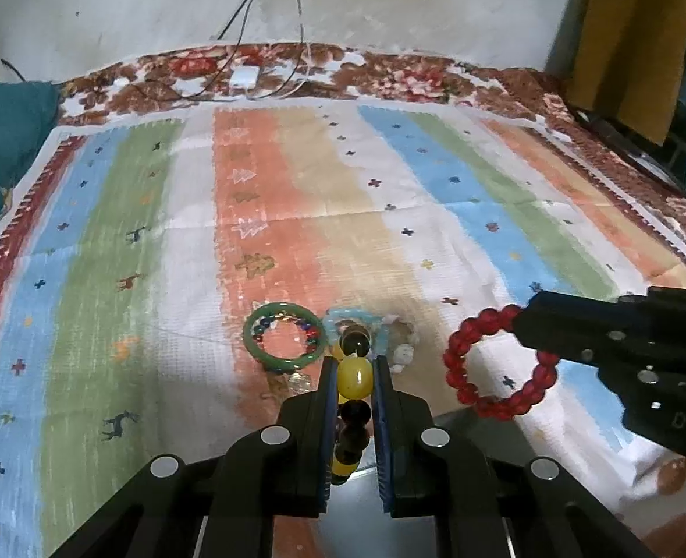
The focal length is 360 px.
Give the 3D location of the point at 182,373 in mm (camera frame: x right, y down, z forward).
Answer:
(-136, 79, 273)

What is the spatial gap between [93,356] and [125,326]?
4.5 cm

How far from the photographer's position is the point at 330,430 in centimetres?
8.5

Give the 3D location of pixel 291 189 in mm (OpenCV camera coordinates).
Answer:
(-73, -127, 491)

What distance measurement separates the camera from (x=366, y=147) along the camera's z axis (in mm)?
615

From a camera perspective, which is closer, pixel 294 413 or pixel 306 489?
pixel 306 489

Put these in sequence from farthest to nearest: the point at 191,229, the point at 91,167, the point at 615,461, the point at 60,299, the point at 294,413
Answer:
the point at 91,167 > the point at 191,229 > the point at 60,299 > the point at 615,461 > the point at 294,413

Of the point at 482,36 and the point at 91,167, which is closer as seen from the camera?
the point at 91,167

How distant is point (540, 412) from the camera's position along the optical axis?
0.28 m

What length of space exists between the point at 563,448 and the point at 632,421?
228mm

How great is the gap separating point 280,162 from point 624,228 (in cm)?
69.4

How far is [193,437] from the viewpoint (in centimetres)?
23.5

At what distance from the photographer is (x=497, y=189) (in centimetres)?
57.2

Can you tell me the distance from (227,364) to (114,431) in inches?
4.55

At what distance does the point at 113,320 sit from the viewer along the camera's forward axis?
0.30m

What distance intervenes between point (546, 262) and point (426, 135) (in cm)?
39.3

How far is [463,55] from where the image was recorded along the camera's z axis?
3.465 ft

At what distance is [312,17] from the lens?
86.8 centimetres

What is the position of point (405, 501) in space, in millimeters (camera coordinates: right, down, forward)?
(13, 47, 64)

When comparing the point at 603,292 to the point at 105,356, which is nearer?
the point at 105,356

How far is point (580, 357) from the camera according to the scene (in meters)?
0.11

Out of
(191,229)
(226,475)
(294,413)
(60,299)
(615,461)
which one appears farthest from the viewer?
(191,229)

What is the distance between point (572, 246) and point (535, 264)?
11.7 centimetres
